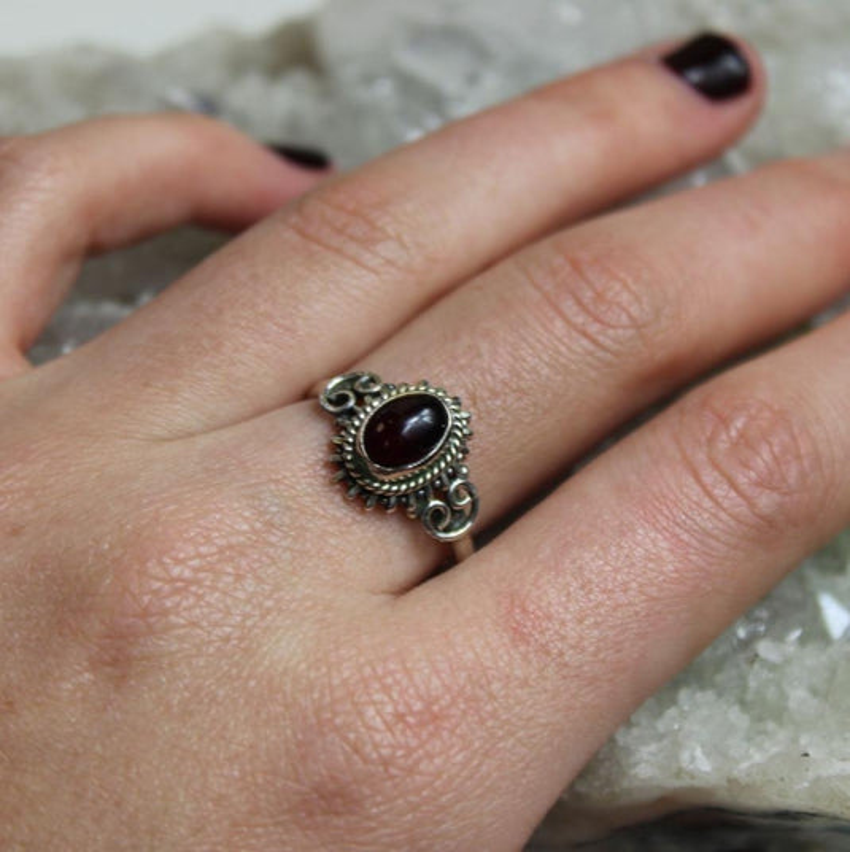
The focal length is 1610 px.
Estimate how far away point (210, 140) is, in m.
0.174
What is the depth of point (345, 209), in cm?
16.0
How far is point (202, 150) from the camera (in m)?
0.173
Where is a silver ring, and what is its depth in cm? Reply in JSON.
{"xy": [404, 452], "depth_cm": 13.9}
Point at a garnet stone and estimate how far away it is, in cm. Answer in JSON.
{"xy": [405, 431], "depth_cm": 13.8}
